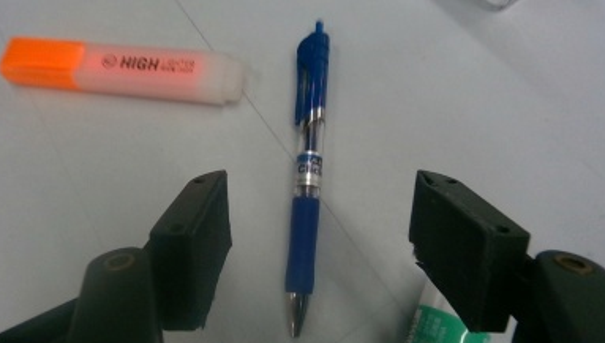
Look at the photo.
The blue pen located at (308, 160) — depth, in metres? About 0.149 m
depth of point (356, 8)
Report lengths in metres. About 0.189 m
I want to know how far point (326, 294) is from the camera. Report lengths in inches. About 5.5 in
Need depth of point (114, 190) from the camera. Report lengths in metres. About 0.155 m
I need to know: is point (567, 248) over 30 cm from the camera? No
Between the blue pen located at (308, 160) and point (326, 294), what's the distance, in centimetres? About 5.7 cm
